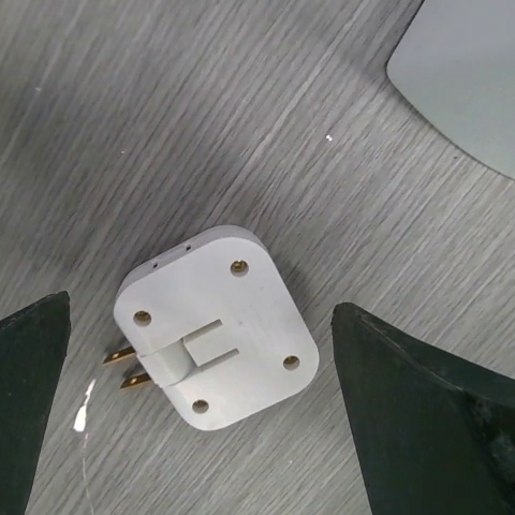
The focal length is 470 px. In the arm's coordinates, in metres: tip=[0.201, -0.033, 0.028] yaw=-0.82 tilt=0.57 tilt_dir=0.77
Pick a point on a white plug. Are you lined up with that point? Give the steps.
White plug: pixel (207, 317)
Going straight down, the gripper lands at: (199, 306)
Gap right in the image ≈ 0.003 m
Gap up in the image ≈ -0.004 m
Image right, in the arm's axes = (cos(yaw), sin(yaw)) = (cos(-0.82), sin(-0.82)) = (0.682, -0.731)
Image up, in the arm's axes = (-sin(yaw), cos(yaw)) = (0.731, 0.682)
Move = gap right · image right + gap up · image up = 0.003 · (0.682, -0.731) + (-0.004) · (0.731, 0.682) = (-0.001, -0.005) m
New position = tip + move = (0.201, -0.033) + (-0.001, -0.005) = (0.200, -0.038) m
Length of the move = √((-0.001)² + (-0.005)²) = 0.005 m
Lined up (within 0.02 m)? 0.005 < 0.02, so yes
